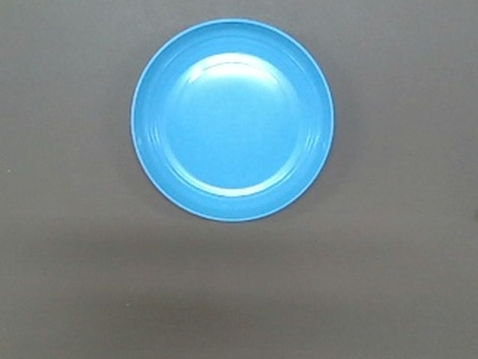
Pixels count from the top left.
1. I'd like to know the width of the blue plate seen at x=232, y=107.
Looks like 19.7 centimeters.
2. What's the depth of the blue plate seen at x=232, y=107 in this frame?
Approximately 57.4 centimeters.
